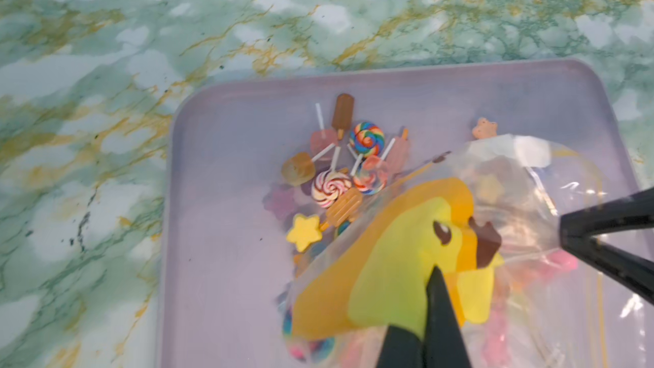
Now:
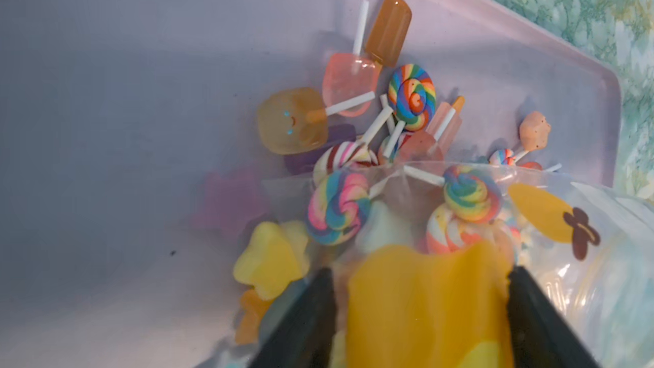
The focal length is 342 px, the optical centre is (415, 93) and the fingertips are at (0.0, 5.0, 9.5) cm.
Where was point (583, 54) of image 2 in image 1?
[531, 61]
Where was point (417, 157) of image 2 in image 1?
[372, 170]
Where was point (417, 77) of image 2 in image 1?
[366, 128]
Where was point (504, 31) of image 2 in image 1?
[433, 79]
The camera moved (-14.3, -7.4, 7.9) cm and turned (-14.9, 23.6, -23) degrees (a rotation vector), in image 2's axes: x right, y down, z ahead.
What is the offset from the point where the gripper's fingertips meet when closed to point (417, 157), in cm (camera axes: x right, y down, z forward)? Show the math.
In image 1: (372, 170)
Lens distortion: small
With the camera's turn undone = (372, 170) rotated by (14.9, -23.6, 23) degrees = (203, 29)
Parallax in x = 203 − 417 = -214 px
Pixels from centre = 203 − 415 = -212 px
Depth = (focal length × move right − pixels from centre × move ahead) ÷ parallax = (342 × (-14.3) − (-212) × 7.9) ÷ (-214) = (-4890.6 − (-1674.8)) ÷ (-214) = -3215.8 ÷ (-214) = 15.0 cm
Right of the camera ≈ 0.1 cm
Down from the camera ≈ 2.6 cm
From the fingertips = (right, down, depth) − fingertips = (0.1, 2.6, 15.0) − (0.0, 5.0, 9.5) = (0.1, -2.4, 5.5) cm
Between the fingers? no
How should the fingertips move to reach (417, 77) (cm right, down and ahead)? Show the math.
In image 1: (366, 128)
Lens distortion: small
With the camera's turn undone = (366, 128) rotated by (14.9, -23.6, 23) degrees = (212, -20)
Parallax in x = 212 − 417 = -205 px
Pixels from centre = 212 − 415 = -203 px
Depth = (focal length × move right − pixels from centre × move ahead) ÷ parallax = (342 × (-14.3) − (-203) × 7.9) ÷ (-205) = (-4890.6 − (-1603.7)) ÷ (-205) = -3286.9 ÷ (-205) = 16.0 cm
Right of the camera = (x − centre x) × depth ÷ focal length = (417 − 415) × 16.0 ÷ 342 = 0.1 cm
Down from the camera = (y − centre y) × depth ÷ focal length = (77 − 93) × 16.0 ÷ 342 = -0.7 cm
From the fingertips = (right, down, depth) − fingertips = (0.1, -0.7, 16.0) − (0.0, 5.0, 9.5) = (0.1, -5.7, 6.5) cm
Between the fingers? no
